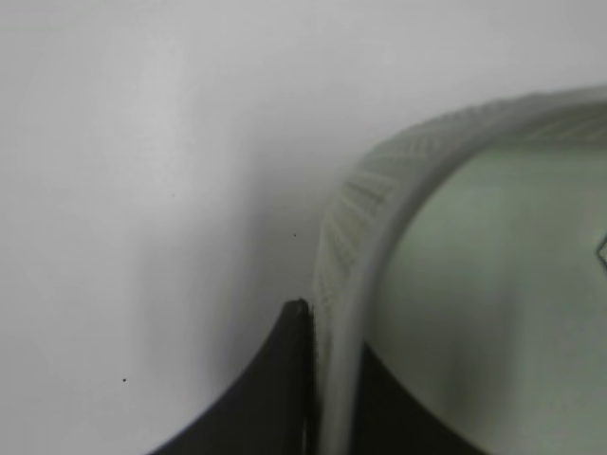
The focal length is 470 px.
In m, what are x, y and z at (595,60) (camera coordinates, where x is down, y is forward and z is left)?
(-0.077, 0.239, -0.148)

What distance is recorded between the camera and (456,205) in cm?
18.9

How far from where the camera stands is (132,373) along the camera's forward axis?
0.727 ft

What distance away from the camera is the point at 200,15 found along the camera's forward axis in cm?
20.4

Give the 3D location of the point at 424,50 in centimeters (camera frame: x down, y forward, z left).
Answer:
(-7.7, 22.5, -5.8)

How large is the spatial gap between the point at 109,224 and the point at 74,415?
0.302 ft

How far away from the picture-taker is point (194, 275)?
8.68 inches

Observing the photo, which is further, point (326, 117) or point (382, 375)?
point (326, 117)

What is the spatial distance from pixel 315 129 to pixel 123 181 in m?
0.090

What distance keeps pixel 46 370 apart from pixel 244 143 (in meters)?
0.136

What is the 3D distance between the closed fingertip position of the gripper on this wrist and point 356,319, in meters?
0.072

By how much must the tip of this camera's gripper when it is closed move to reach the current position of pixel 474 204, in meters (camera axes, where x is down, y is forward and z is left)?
(-0.035, 0.068, -0.067)

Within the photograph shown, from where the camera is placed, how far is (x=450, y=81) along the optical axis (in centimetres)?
22.9

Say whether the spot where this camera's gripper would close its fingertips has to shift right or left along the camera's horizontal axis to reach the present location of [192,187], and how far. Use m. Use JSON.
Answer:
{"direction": "left", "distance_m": 0.053}

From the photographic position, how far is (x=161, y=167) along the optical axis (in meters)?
0.210

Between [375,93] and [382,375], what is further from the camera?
[375,93]

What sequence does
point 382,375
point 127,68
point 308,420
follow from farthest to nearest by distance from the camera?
point 127,68 > point 308,420 > point 382,375

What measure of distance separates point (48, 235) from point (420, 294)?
0.161 metres

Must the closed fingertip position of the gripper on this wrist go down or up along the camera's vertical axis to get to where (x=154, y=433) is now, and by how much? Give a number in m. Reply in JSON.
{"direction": "down", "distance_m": 0.076}

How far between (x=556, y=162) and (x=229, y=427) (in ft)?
0.566

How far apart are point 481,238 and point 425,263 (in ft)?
0.082

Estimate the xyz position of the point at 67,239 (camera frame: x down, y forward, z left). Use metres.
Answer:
(0.012, 0.207, 0.104)

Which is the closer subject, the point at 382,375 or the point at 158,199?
the point at 382,375

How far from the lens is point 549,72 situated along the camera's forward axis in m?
0.236

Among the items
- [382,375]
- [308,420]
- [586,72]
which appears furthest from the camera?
[586,72]

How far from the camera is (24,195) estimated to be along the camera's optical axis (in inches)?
7.91

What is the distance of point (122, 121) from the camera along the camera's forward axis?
20.4 centimetres
